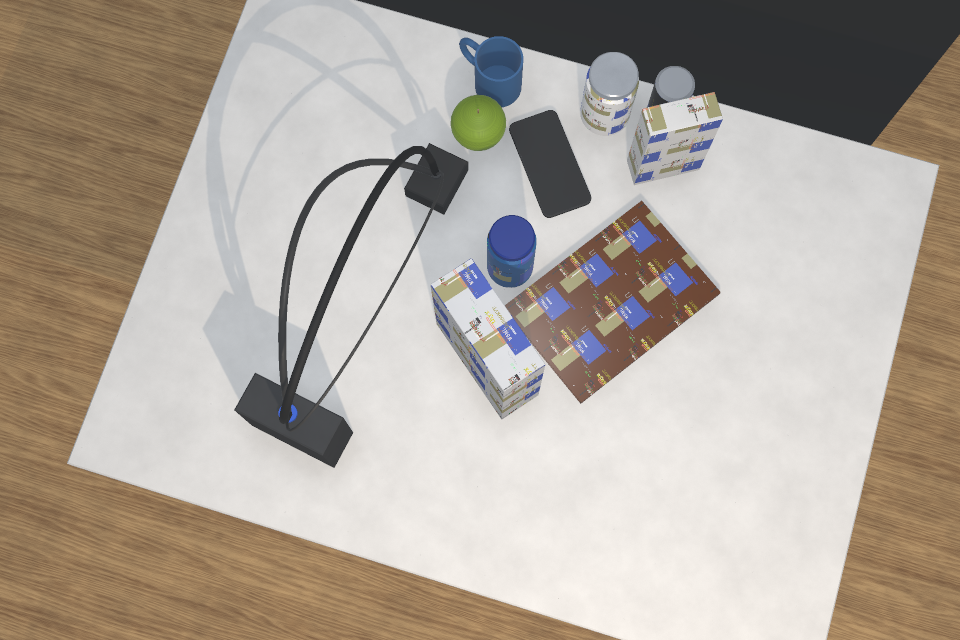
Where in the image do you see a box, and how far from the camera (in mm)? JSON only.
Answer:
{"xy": [487, 338], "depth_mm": 1518}

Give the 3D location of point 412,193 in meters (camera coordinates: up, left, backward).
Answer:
(0.176, 0.094, -1.751)

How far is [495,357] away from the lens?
1.513 metres

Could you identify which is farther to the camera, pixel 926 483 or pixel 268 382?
pixel 926 483

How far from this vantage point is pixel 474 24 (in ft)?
7.948

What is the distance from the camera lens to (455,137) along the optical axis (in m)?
1.763

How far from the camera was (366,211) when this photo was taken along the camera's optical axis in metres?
1.485

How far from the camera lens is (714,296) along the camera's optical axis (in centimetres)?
173.3

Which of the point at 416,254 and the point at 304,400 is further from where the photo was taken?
the point at 416,254

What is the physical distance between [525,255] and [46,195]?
127.1 centimetres

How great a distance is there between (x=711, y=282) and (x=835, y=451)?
0.923 feet

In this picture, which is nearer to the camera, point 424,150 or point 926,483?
point 424,150

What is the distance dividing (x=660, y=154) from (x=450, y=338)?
373 millimetres

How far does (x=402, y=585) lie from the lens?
2307 millimetres

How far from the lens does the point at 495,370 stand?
4.951 ft

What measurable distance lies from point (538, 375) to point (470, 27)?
3.581ft

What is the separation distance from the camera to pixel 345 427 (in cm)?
162.6

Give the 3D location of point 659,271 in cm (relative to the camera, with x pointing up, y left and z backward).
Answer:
(6.7, -24.8, -174.2)

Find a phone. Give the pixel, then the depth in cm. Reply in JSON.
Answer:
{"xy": [550, 164], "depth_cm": 178.4}
